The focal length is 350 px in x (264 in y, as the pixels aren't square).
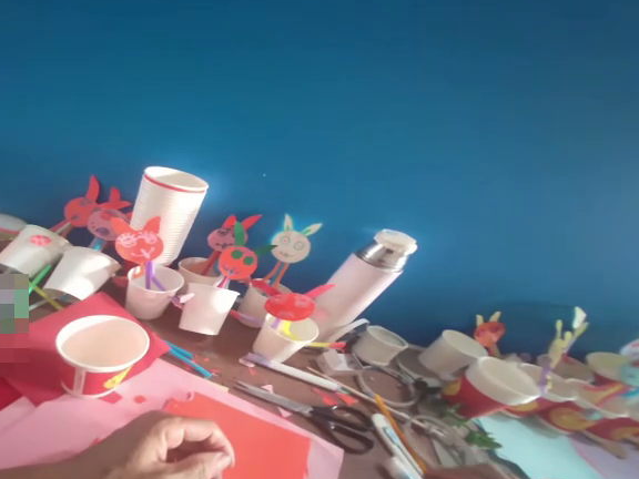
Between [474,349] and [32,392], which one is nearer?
[32,392]

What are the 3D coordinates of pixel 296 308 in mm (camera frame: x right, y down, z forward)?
(-26, 99, 378)

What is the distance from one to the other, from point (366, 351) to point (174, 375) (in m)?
0.288

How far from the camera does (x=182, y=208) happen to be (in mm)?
391

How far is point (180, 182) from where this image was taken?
38.7 centimetres

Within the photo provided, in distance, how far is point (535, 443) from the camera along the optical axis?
49.9cm

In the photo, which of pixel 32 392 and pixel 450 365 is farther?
pixel 450 365

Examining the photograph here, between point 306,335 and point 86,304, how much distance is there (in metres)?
0.269

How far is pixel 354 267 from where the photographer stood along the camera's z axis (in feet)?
1.418

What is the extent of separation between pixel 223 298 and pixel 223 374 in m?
0.119

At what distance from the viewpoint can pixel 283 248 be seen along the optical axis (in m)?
0.476

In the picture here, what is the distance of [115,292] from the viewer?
0.391 metres

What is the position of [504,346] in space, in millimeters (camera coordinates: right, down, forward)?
(291, 234, 622)

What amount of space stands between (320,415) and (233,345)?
15.0 centimetres

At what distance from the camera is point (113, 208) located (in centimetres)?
42.1

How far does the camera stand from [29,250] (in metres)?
0.346

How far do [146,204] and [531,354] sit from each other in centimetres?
66.6

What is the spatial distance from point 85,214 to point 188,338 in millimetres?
258

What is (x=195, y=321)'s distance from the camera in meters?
0.389

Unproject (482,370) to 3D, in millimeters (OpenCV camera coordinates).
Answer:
(198, 218, 466)
